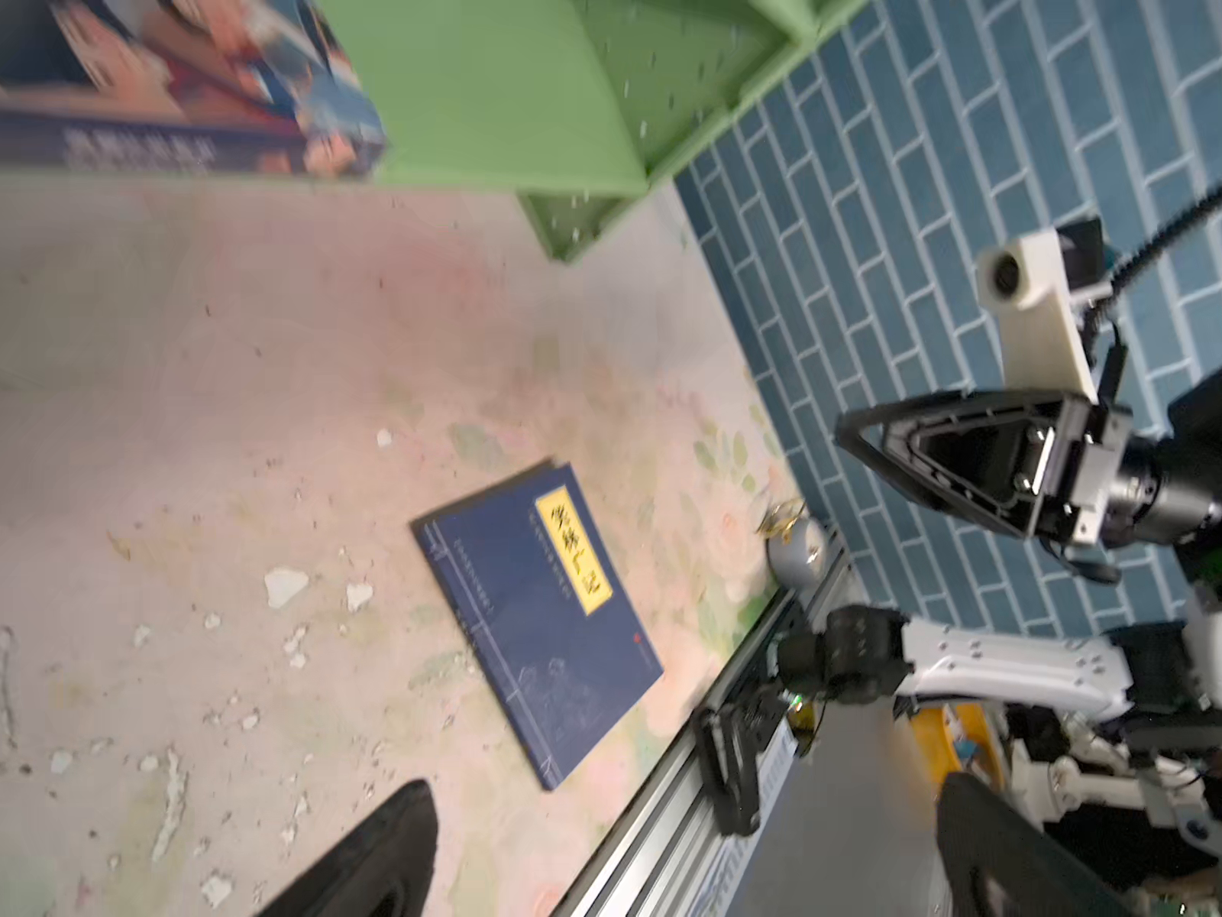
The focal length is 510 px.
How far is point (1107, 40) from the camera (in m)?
0.524
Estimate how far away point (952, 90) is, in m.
0.597
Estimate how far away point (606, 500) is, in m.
0.463
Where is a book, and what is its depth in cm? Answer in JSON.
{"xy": [514, 545], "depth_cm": 36.6}
